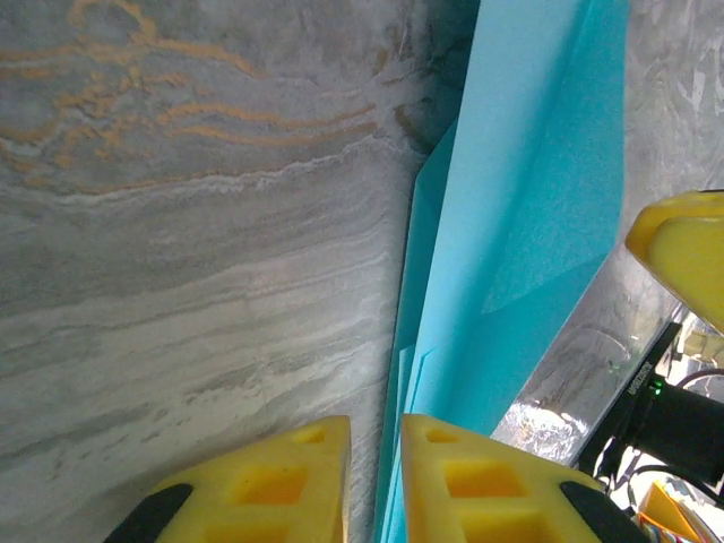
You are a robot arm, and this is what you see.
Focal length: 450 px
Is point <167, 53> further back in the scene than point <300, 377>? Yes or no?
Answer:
no
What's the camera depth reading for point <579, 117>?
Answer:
0.133 m
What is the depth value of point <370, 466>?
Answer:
0.126 m
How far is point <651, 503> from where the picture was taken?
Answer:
0.642 m
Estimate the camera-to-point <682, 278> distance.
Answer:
0.130 m
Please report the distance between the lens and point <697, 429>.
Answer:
0.324 m
